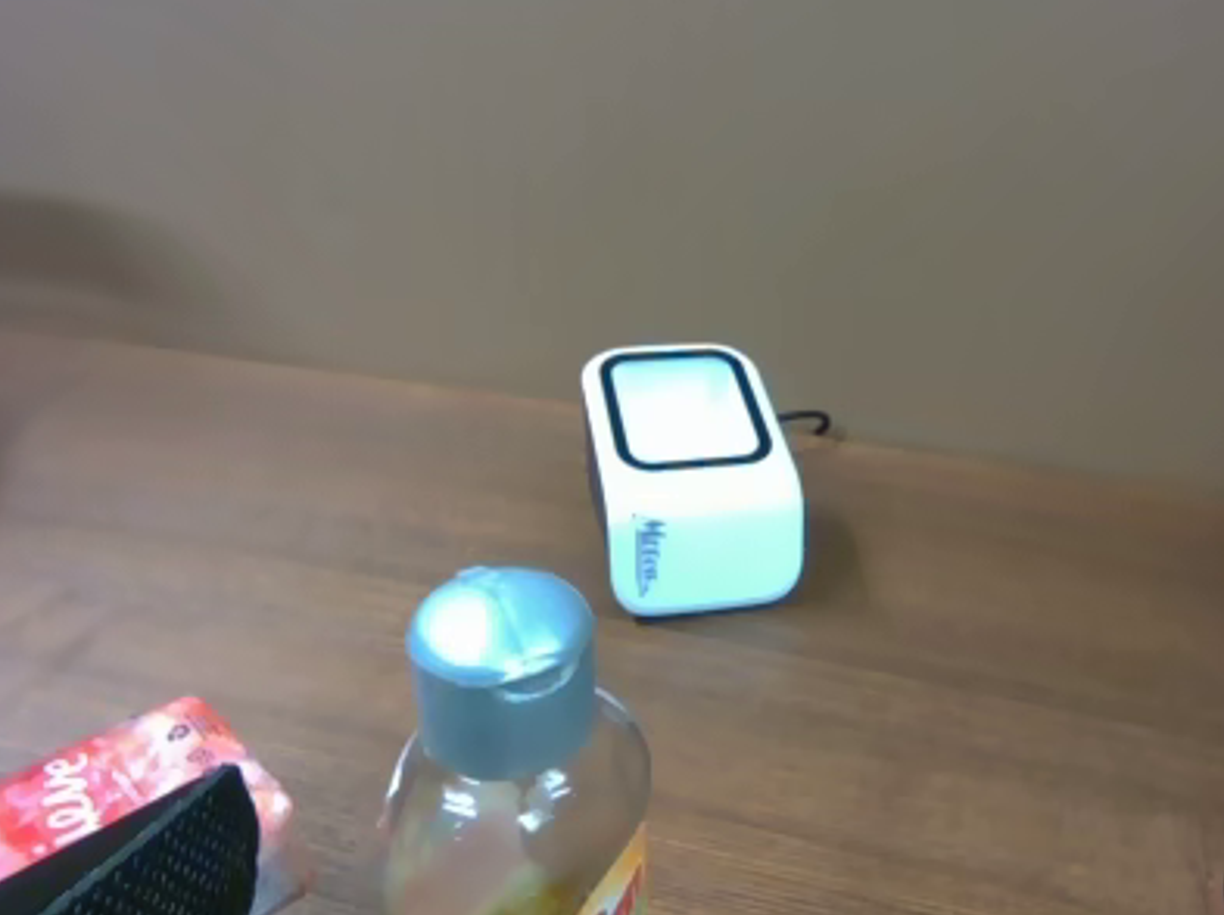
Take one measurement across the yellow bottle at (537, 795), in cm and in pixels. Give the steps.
Real span: about 4.7 cm
Edges: (391, 792), (647, 799)
Apparent span = sqrt((647 - 391)^2 + (799 - 792)^2) = 256 px
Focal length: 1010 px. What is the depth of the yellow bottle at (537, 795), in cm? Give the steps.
Distance from the camera = focal length * real span / apparent span = 1010 * 4.7 / 256 = 18.5 cm
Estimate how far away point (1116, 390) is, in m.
0.593
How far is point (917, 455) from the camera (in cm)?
62.6
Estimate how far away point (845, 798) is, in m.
0.360
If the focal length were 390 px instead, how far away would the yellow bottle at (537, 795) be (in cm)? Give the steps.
Distance from the camera = focal length * real span / apparent span = 390 * 4.7 / 256 = 7.2 cm
